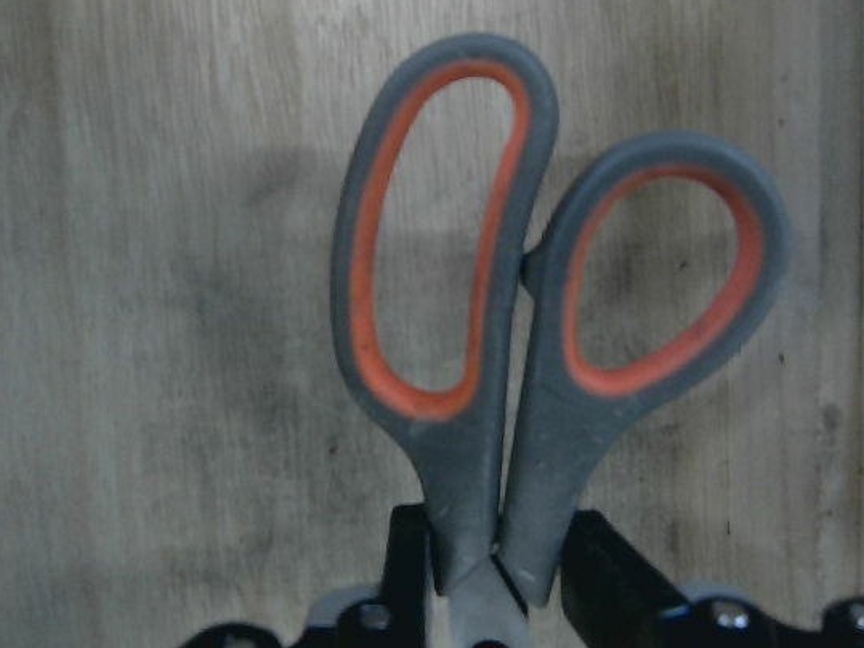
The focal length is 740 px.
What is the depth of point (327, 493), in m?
0.179
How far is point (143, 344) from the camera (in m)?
0.168
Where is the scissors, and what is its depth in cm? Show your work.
Position in the image: (494, 554)
Edge pixels: (337, 223), (629, 426)
Size in the image = √((629 − 337)² + (426 − 223)²) = 356 px
True size ≈ 6.7 cm
Depth = focal length × true size ÷ size in the image = 740 × 6.7 ÷ 356 = 13.9 cm
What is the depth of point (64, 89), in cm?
15.9
